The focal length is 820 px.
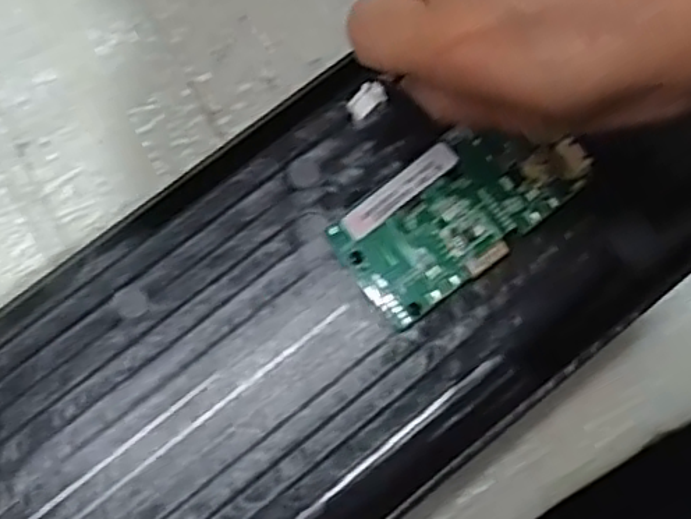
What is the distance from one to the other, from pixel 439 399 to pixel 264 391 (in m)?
0.063

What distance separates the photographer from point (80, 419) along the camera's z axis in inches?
11.70

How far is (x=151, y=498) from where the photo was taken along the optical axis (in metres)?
0.291

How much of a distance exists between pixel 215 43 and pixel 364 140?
0.242ft

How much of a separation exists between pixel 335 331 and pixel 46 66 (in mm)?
156

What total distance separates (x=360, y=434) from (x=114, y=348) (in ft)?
0.307

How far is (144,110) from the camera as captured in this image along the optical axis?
324 millimetres

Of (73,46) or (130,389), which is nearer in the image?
(130,389)

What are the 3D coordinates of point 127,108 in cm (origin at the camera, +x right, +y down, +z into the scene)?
(-8.4, -5.9, 32.4)

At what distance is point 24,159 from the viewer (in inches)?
12.65

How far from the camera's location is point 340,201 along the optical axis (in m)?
0.310

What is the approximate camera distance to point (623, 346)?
297 millimetres

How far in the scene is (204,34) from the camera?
0.331 meters

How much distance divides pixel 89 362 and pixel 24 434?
0.109 feet

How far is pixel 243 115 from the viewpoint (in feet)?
1.066

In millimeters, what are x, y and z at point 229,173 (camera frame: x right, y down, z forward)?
(-44, -33, 317)

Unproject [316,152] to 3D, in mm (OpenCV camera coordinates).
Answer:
(-11, -40, 313)

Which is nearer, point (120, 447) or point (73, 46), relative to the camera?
point (120, 447)

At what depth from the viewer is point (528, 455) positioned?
295 millimetres

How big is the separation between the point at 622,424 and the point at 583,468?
0.021 meters
